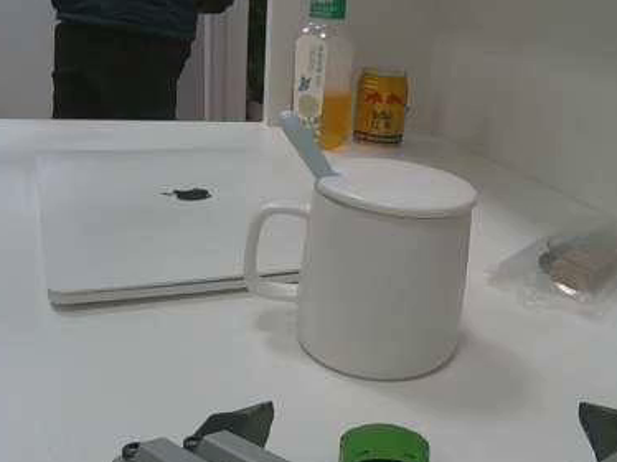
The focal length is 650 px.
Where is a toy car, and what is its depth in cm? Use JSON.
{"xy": [383, 447], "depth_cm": 25.4}
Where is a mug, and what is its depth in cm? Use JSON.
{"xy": [380, 268], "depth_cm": 31.2}
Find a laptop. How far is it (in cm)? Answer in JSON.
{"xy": [165, 216], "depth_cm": 47.7}
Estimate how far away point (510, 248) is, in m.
0.54
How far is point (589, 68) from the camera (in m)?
0.66
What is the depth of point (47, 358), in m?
0.31
